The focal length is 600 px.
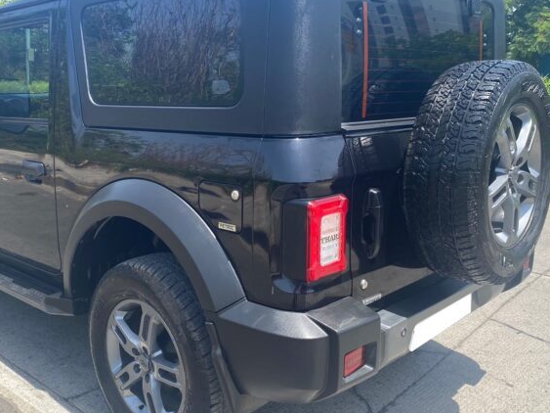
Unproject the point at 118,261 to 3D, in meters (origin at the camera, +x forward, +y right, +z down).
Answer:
(3.06, -0.81, 0.29)

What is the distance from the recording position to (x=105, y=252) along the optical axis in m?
3.00

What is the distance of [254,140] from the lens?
7.29 feet

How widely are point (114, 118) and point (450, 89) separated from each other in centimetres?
149

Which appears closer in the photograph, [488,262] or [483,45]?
[488,262]

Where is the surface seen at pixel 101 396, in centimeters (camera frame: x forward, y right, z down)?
(318, -94, 102)

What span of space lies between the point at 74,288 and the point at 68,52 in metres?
1.21

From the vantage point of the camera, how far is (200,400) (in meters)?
2.38

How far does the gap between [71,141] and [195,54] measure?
3.01ft

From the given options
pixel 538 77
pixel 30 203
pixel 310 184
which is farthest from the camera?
pixel 30 203

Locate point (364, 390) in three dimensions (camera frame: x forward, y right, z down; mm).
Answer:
(3311, 487, 997)

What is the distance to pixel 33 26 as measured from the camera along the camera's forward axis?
3.24 m

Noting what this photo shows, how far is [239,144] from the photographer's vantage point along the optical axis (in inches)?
88.9

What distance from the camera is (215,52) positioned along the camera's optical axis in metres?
2.40

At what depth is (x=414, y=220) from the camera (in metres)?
2.41

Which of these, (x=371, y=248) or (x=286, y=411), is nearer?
(x=371, y=248)

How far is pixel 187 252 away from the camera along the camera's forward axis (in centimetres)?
232

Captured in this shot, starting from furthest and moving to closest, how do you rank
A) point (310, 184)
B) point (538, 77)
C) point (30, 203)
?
point (30, 203) → point (538, 77) → point (310, 184)

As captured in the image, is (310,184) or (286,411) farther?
(286,411)

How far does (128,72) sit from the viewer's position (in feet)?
9.07

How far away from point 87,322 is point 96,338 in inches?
52.0

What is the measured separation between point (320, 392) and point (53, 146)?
1.89 meters

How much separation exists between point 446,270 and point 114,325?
1.50 m
